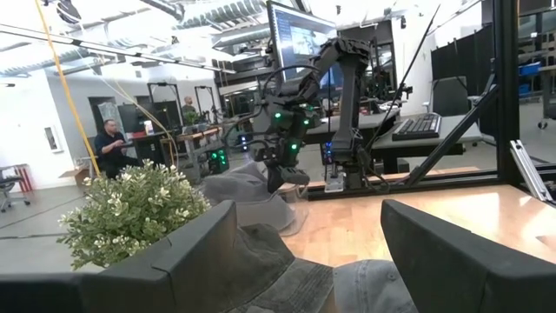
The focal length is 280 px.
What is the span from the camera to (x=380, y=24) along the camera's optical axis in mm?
4558

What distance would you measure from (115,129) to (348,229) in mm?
4816

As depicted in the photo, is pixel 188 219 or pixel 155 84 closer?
pixel 188 219

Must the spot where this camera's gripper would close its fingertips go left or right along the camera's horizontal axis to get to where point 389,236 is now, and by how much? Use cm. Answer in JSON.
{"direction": "right", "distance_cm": 2.9}

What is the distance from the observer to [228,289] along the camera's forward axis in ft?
1.227

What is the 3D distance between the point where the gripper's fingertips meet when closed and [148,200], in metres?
0.330

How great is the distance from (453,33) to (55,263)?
18.366 ft

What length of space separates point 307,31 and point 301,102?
0.847 metres

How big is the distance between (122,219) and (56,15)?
514.5 centimetres

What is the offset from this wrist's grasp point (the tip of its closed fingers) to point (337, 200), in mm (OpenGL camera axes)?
(146, -93, -657)

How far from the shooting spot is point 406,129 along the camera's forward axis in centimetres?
111.0

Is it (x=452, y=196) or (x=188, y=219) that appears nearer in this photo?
(x=188, y=219)

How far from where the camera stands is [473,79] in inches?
139.24

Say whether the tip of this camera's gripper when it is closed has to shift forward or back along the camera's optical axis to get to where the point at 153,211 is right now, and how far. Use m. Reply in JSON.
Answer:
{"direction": "forward", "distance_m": 0.267}

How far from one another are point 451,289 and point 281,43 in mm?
1194

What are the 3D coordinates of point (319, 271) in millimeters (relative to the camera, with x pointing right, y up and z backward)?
(55, -158, -394)

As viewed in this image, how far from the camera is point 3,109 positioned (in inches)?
199.29

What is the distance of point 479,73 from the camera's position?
11.235 ft

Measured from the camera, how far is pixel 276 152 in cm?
58.6

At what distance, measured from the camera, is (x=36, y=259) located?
9.090ft

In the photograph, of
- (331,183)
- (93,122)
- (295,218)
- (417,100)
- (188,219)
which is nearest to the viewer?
(188,219)

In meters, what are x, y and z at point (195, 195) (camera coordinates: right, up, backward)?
(-0.133, -0.056, -0.439)

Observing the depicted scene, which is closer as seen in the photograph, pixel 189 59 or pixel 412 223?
pixel 412 223

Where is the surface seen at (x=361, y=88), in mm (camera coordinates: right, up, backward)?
(219, 191, -755)

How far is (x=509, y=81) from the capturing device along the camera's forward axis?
63.0 centimetres

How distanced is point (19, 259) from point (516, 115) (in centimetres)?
402.8

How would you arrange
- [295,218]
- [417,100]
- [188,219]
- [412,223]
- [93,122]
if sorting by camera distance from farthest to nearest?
[93,122] → [417,100] → [295,218] → [188,219] → [412,223]
